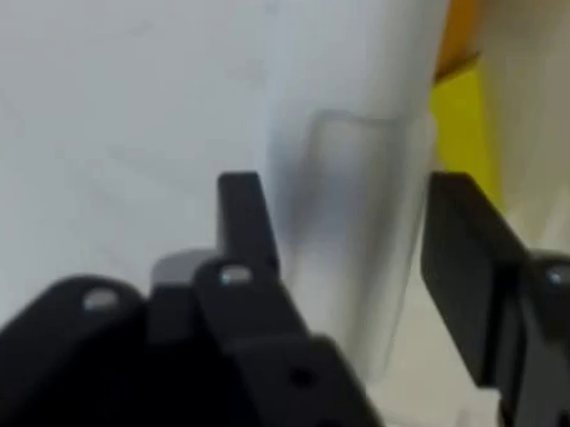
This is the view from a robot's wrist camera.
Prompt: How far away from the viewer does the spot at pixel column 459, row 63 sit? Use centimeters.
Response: ~32.1 cm

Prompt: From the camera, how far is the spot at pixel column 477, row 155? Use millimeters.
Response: ~321 mm

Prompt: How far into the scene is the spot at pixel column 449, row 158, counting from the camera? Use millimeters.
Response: ~320 mm

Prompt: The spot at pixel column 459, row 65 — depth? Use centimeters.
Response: ~32.2 cm

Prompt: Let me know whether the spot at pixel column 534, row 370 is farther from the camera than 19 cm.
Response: No

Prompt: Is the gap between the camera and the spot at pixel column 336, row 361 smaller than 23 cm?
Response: Yes

